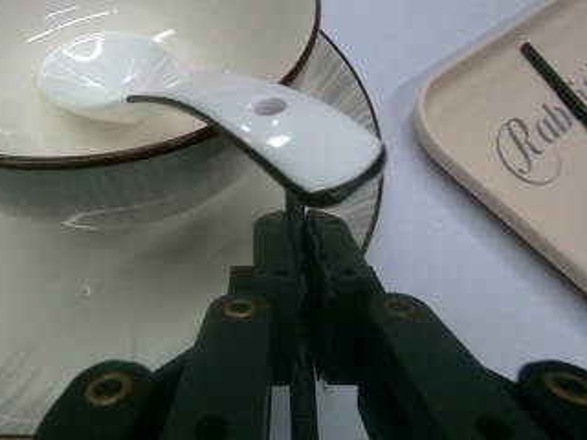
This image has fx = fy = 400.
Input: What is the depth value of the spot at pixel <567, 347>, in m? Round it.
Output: 0.15
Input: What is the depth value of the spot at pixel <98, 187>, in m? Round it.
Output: 0.07
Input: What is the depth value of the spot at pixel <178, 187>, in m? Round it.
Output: 0.08
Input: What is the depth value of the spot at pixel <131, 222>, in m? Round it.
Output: 0.09
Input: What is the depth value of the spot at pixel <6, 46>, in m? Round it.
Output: 0.12
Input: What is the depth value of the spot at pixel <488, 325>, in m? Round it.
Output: 0.15
